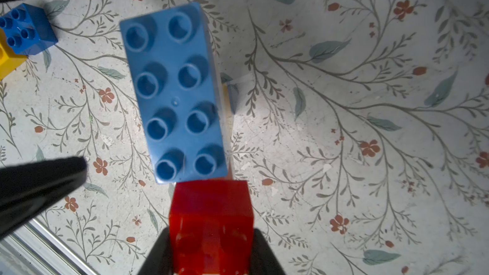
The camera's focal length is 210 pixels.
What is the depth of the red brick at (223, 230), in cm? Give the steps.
Actual size: about 3.1 cm
Opposite edges: (169, 230), (253, 230)
Size in the image = 253 - 169 = 84 px
Distance from the camera = focal length * actual size / size in the image = 210 * 3.1 / 84 = 7.8 cm
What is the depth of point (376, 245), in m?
0.207
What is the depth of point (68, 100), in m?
0.218
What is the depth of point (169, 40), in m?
0.076
